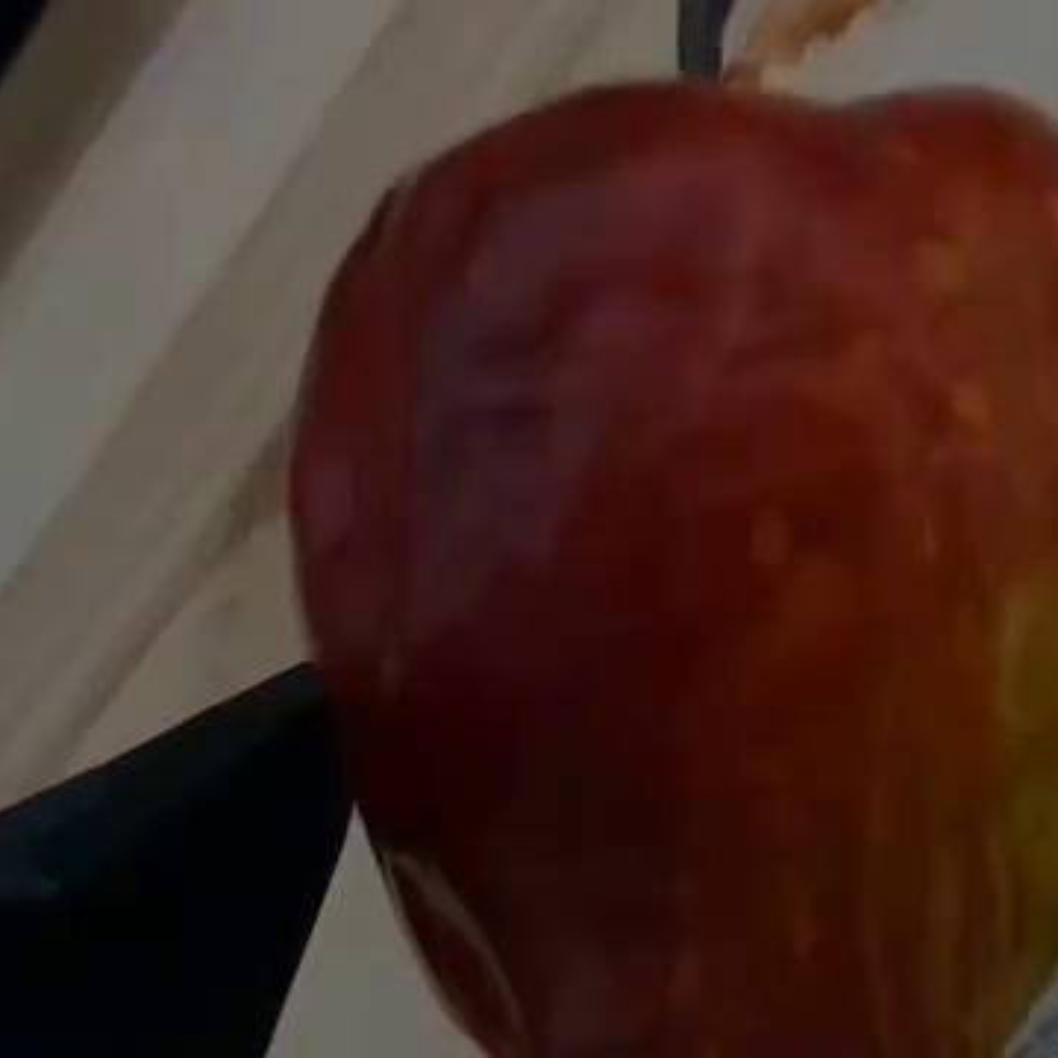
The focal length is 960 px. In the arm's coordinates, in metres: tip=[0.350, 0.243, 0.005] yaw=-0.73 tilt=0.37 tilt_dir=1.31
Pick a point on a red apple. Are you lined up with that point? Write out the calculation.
Red apple: at (753, 559)
Going straight down, the gripper lands at: (700, 705)
Offset right in the picture ≈ 0.007 m
Offset up in the picture ≈ 0.019 m
Picture right, in the arm's axes = (cos(yaw), sin(yaw)) = (cos(-0.73), sin(-0.73)) = (0.745, -0.667)
Picture up, in the arm's axes = (-sin(yaw), cos(yaw)) = (0.667, 0.745)
Move = offset right * picture right + offset up * picture up = 0.007 * (0.745, -0.667) + 0.019 * (0.667, 0.745) = (0.018, 0.009) m
New position = tip + move = (0.350, 0.243) + (0.018, 0.009) = (0.368, 0.252) m
Length of the move = sqrt(0.018^2 + 0.009^2) = 0.02012 m
Lined up (within 0.02 m)? 0.02012 >= 0.02, so no
